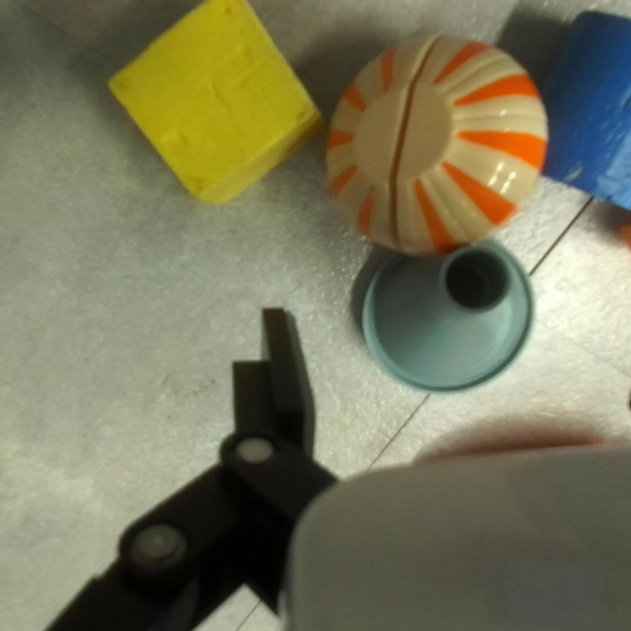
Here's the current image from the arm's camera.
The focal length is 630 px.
(1) If this photo were printed on thin paper and viewed through the back against a light, would the striped orange-and-cream ball seen at (x=438, y=137) appear to the left or right of the yellow block seen at (x=212, y=95)?
A. right
B. left
Solution: B
(2) If a robot that mixes up left and right were told to grab the one on the right in this view, which of the striped orange-and-cream ball seen at (x=438, y=137) or the yellow block seen at (x=212, y=95) would it grab?
A. the yellow block
B. the striped orange-and-cream ball
Solution: A
